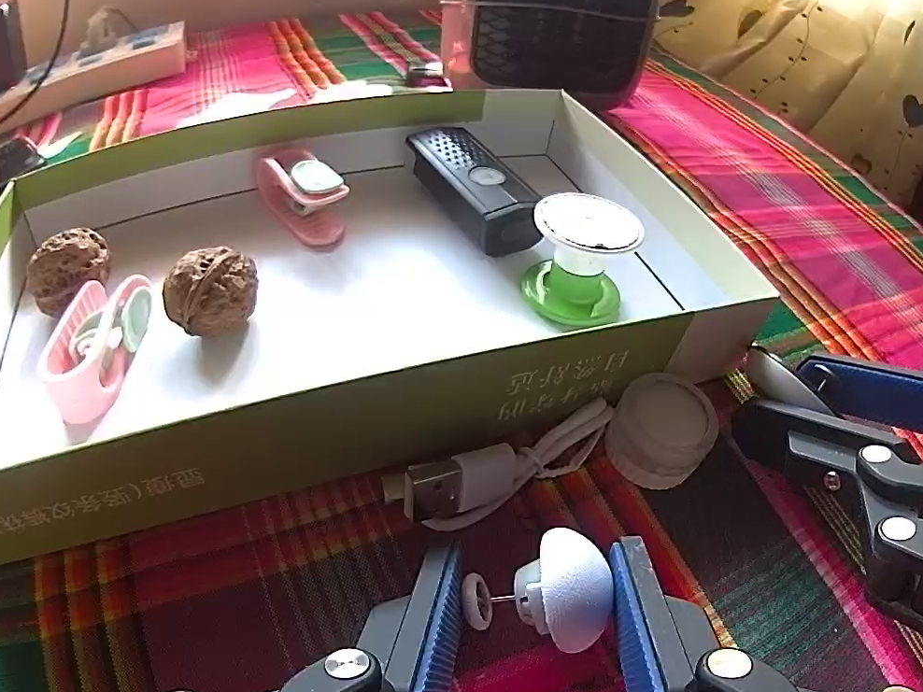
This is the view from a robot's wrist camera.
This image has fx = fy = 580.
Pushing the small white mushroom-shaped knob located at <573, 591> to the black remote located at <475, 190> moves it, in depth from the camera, farther
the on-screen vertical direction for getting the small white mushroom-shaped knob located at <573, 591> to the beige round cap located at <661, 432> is up
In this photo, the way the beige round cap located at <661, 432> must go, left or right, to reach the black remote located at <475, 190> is left.
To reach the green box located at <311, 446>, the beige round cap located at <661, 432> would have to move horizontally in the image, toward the left.
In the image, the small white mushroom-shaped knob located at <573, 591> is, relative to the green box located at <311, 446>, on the right.
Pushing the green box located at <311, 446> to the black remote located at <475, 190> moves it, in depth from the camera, farther
